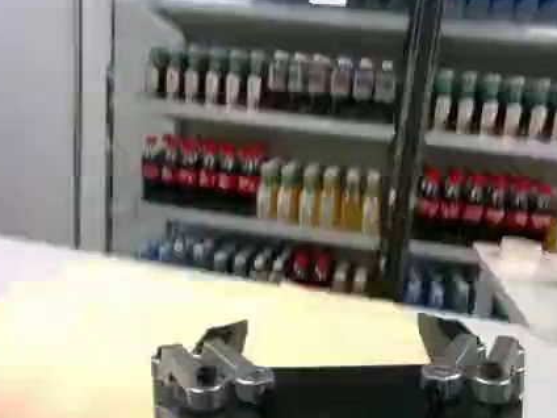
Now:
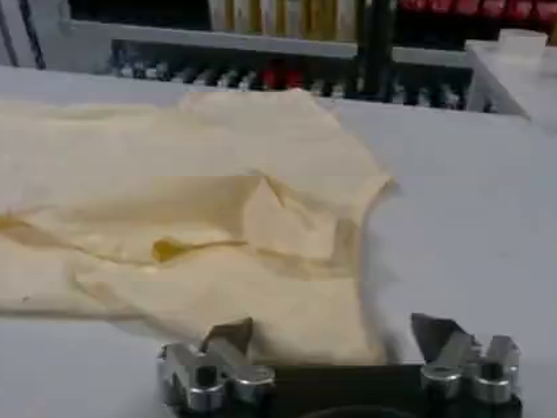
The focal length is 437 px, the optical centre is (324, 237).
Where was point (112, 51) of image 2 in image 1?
[167, 227]
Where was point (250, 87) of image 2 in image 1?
[283, 268]
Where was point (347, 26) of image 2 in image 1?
[371, 223]
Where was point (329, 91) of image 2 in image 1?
[352, 273]
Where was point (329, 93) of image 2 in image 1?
[352, 277]
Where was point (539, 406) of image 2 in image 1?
out of view
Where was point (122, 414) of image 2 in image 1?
out of view
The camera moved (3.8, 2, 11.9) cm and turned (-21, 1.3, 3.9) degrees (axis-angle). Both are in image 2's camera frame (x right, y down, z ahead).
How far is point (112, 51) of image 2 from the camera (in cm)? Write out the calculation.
In image 1: (167, 227)
Lens distortion: small
With the camera's turn undone = (167, 227) rotated by (21, -1.3, -3.9) degrees = (137, 70)
Disparity in x = 137 - 112 = 25 px
Pixels from centre = 137 - 324 = -187 px
Depth = (focal length * move right - pixels from centre * move ahead) / disparity = (437 * 3.8 - (-187) * 11.9) / 25 = (1660.6 - (-2225.3)) / 25 = 3885.9 / 25 = 155.4 cm
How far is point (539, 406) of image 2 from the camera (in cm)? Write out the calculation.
In image 1: out of view, so can't triangulate
Depth by eye: about 20.4 cm
